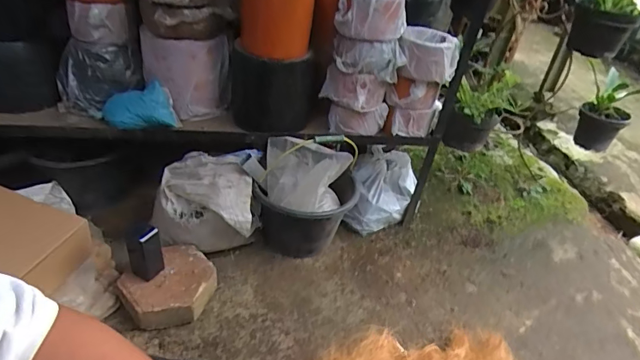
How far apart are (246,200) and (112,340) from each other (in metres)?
0.709

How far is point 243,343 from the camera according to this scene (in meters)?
0.925

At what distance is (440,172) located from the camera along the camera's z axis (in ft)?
5.601

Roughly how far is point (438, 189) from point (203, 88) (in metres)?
0.977

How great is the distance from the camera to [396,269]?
120.8 centimetres

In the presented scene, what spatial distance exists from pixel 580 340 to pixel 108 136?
50.35 inches

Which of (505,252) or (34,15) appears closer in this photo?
(34,15)

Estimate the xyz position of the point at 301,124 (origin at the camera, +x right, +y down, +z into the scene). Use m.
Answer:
(-0.055, -0.163, 1.210)

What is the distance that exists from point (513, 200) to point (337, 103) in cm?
87.5

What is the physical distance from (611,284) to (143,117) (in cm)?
141.2

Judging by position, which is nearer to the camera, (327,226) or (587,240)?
(327,226)

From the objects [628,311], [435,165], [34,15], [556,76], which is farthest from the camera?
[556,76]

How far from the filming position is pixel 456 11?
1.591 meters

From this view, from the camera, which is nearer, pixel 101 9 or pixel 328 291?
pixel 101 9

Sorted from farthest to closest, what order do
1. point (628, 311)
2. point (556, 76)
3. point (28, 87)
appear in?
point (556, 76) → point (628, 311) → point (28, 87)

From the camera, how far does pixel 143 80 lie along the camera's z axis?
3.247ft

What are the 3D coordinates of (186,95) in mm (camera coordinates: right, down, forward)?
(-327, -208, 1017)

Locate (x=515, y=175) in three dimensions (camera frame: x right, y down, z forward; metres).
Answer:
(0.817, -0.019, 1.728)

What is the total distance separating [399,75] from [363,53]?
0.387 feet

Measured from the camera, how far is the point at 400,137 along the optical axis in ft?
3.777

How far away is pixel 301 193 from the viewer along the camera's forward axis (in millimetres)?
1084

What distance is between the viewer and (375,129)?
118.0 centimetres

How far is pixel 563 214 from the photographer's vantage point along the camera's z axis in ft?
5.078
